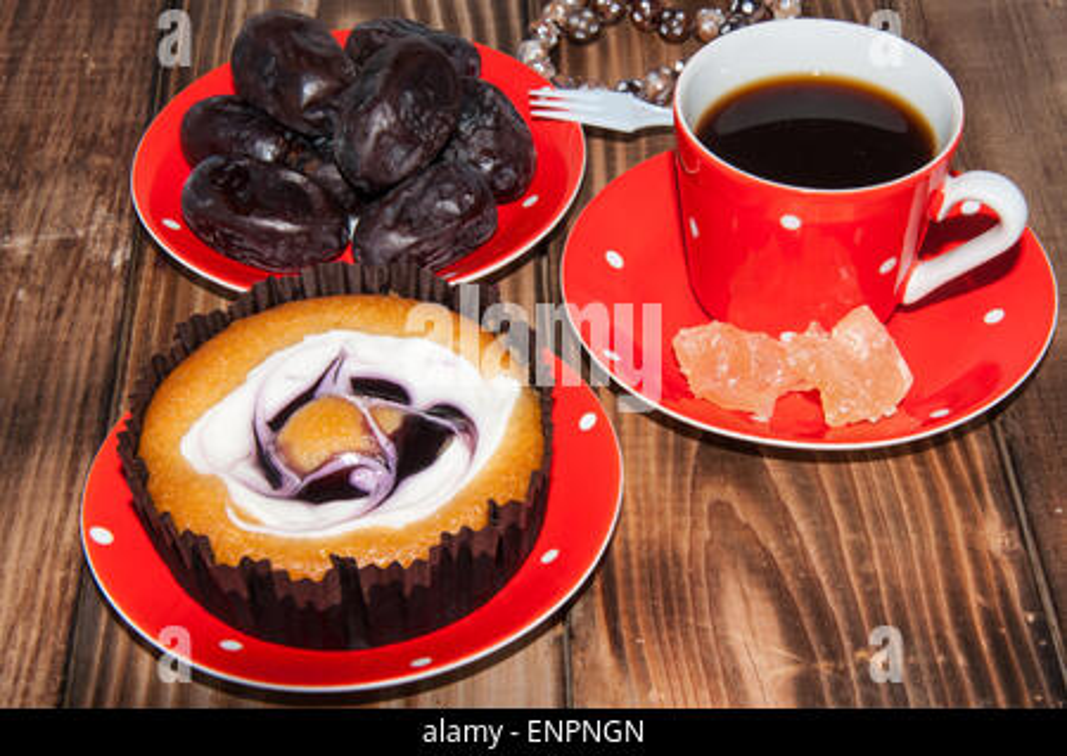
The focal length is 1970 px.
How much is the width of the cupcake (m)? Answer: 0.107
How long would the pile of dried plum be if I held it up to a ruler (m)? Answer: 0.103
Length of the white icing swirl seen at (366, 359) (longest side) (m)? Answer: 0.087
